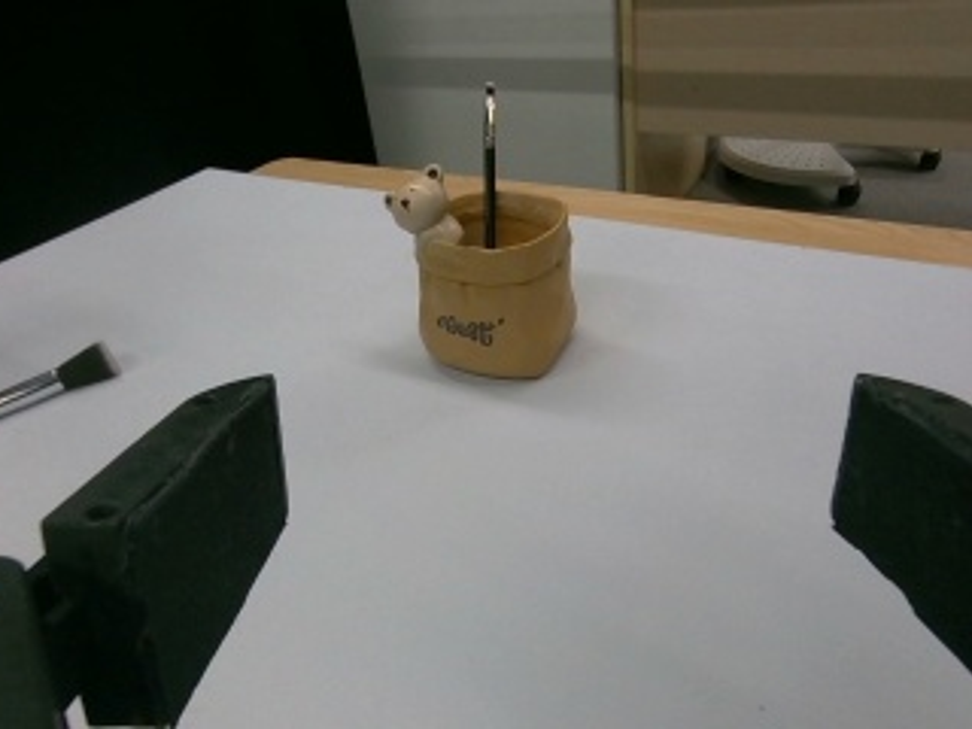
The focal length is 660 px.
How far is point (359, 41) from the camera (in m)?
1.736
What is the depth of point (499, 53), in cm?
157.3
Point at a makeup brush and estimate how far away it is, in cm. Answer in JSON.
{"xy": [92, 366], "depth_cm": 38.9}
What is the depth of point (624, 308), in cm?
38.9
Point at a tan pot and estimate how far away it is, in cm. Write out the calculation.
Location: (499, 308)
Edges: (421, 288), (570, 281)
Size in the image = sqrt((570 - 421)^2 + (288 - 281)^2) = 149 px
Real size ≈ 7.4 cm
Distance from the camera = focal length * real size / size in the image = 660 * 7.4 / 149 = 32.8 cm
